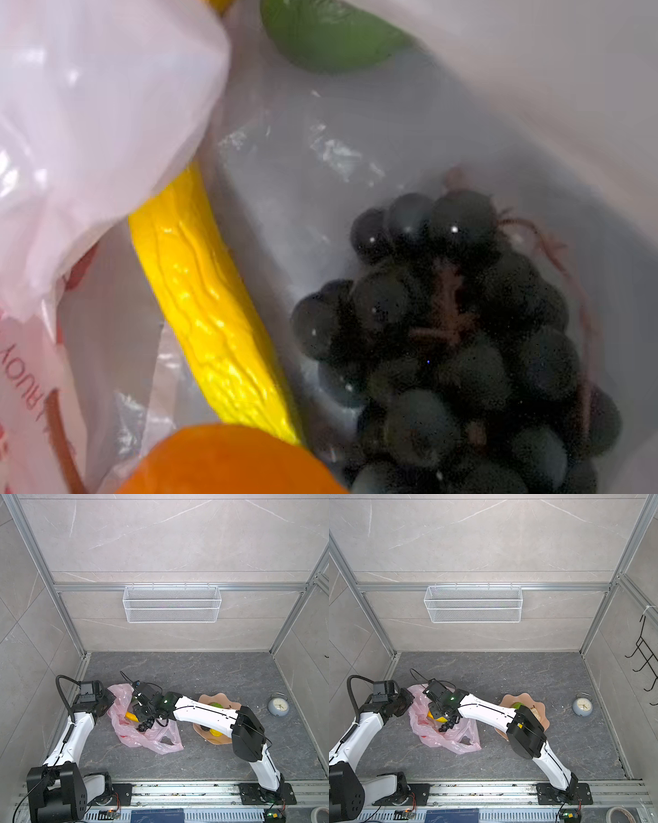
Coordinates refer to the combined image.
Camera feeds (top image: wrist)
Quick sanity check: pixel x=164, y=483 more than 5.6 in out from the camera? No
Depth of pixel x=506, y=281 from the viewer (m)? Roughly 0.173 m.
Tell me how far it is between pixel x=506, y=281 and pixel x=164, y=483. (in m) About 0.118 m apart.
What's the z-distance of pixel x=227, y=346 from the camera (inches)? Pixel x=227, y=346 sits about 7.4 in away.
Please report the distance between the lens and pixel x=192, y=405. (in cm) 21.3 cm from the camera.
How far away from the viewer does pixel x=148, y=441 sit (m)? Approximately 0.212 m.
